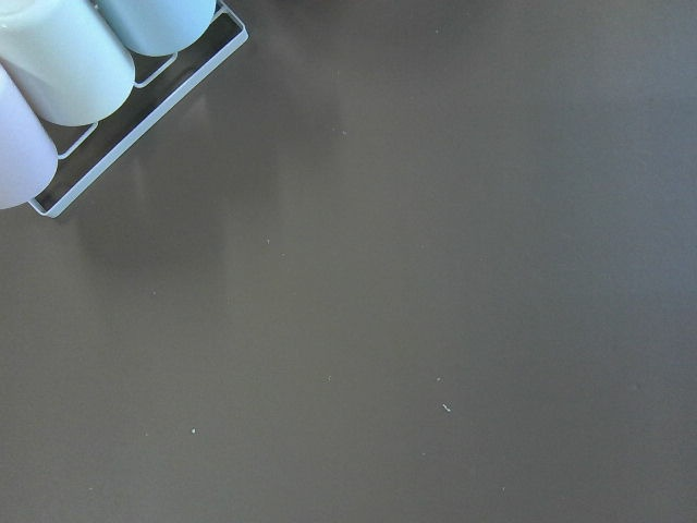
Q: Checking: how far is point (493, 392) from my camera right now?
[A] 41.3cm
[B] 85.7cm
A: [A] 41.3cm
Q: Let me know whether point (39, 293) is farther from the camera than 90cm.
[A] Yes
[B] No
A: [B] No
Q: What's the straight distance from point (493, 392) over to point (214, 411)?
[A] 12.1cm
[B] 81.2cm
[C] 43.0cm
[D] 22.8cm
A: [D] 22.8cm
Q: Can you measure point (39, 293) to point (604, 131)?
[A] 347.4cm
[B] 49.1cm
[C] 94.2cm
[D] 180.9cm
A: [B] 49.1cm
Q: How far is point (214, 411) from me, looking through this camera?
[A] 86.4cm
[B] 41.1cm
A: [B] 41.1cm
